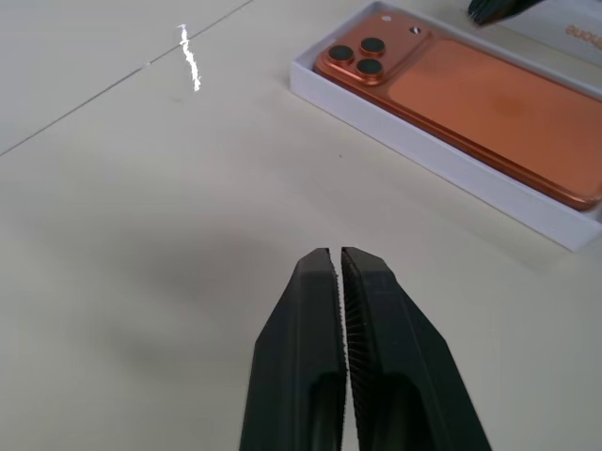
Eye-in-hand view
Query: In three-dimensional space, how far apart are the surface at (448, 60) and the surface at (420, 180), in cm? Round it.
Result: That's roughly 8 centimeters.
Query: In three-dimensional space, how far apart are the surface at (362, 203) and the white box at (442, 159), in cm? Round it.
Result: That's roughly 5 centimeters.
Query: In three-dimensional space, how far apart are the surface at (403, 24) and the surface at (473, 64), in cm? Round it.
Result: That's roughly 5 centimeters.
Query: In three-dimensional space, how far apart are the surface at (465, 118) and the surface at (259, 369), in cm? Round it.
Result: That's roughly 18 centimeters.
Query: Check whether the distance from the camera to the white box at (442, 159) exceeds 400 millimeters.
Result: nope
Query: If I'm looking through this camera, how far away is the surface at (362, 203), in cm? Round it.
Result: Somewhere near 19 centimeters.
